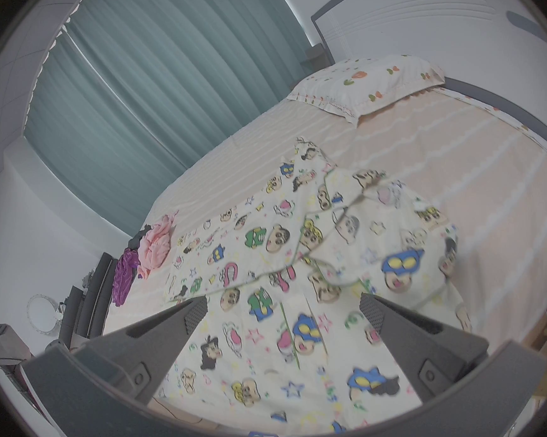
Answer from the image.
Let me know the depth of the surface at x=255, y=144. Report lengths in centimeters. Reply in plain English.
About 68.9 centimetres from the camera.

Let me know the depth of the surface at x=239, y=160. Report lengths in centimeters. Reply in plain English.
About 67.9 centimetres from the camera.

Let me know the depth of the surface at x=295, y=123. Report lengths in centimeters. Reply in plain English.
About 58.9 centimetres from the camera.

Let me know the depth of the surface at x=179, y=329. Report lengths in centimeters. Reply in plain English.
About 6.2 centimetres from the camera.

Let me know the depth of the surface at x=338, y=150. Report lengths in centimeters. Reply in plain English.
About 35.2 centimetres from the camera.

